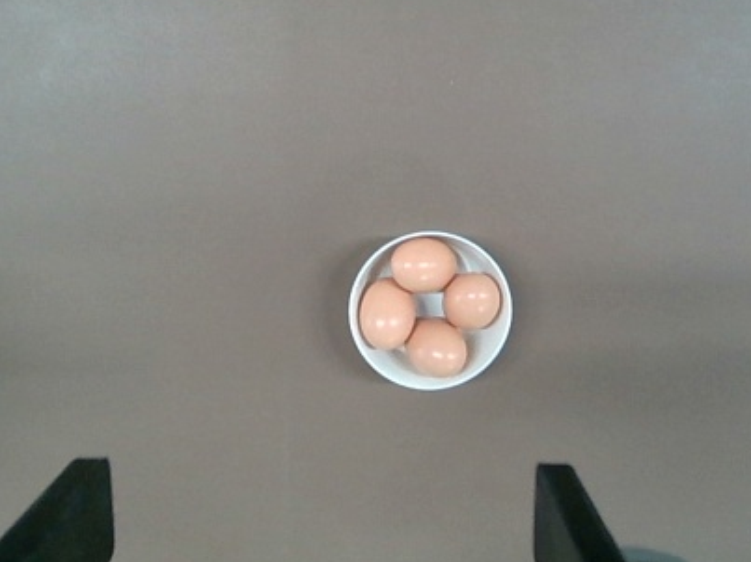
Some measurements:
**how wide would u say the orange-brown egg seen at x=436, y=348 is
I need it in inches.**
2 in.

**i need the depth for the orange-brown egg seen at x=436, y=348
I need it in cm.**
54 cm.

